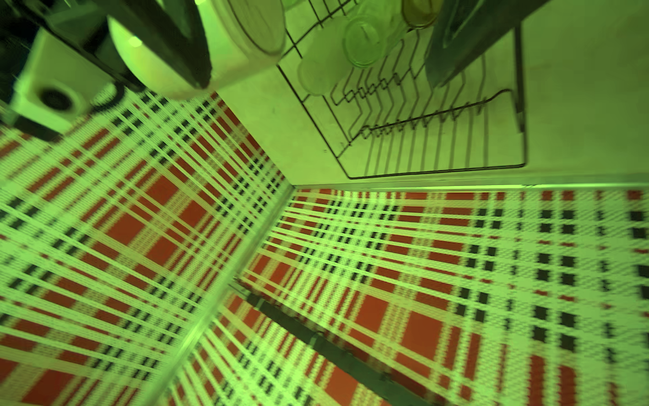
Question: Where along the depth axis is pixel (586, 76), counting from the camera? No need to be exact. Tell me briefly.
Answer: It's 32 cm away.

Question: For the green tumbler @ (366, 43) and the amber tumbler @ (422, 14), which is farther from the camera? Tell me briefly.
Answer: It would be the green tumbler.

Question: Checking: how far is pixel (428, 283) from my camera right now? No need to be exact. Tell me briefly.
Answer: The depth is 51 cm.

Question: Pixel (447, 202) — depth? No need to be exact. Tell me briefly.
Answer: Close to 62 cm.

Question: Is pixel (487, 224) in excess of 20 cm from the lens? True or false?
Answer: True

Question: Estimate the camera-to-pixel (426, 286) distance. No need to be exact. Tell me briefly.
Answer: About 51 cm from the camera.

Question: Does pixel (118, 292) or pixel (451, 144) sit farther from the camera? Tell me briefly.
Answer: Pixel (118, 292) is further.

